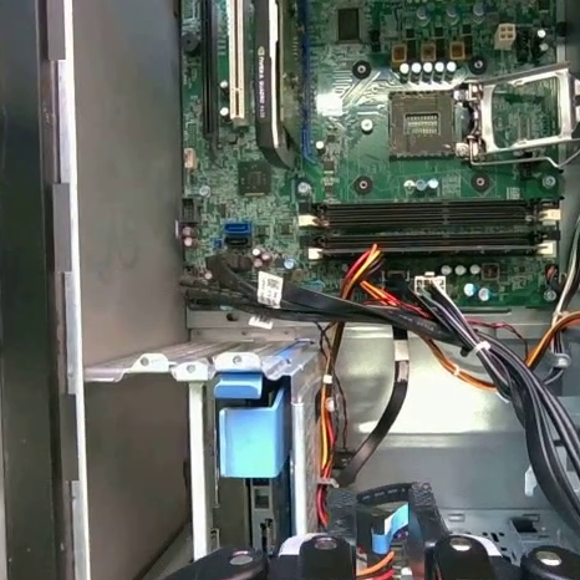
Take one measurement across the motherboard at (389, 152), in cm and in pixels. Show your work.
Real span ≈ 23.8 cm
Opposite edges: (183, 149), (559, 155)
Apparent span = √((559 − 183)² + (155 − 149)²) = 376 px
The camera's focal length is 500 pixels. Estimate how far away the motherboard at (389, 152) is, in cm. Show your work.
Distance from the camera = focal length × real span / apparent span = 500 × 23.8 / 376 = 31.6 cm
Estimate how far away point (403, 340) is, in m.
0.277
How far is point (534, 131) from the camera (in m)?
0.308
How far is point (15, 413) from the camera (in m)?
0.172
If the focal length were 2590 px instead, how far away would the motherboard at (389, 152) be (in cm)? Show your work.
Distance from the camera = focal length × real span / apparent span = 2590 × 23.8 / 376 = 163.9 cm
